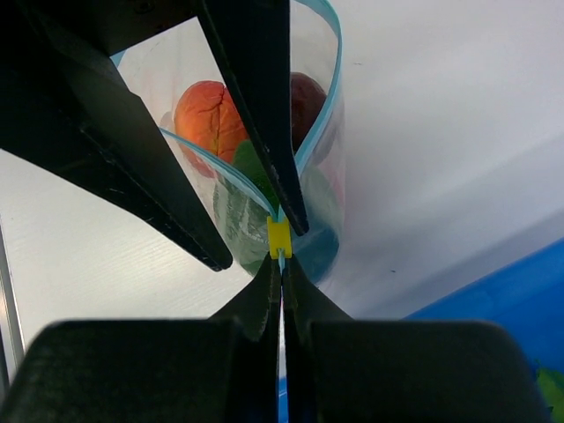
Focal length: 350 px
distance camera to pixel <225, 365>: 32 millimetres
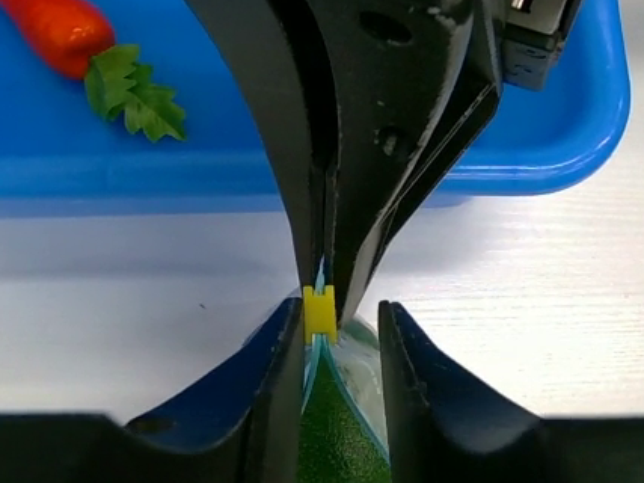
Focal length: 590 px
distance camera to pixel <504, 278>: 324 millimetres
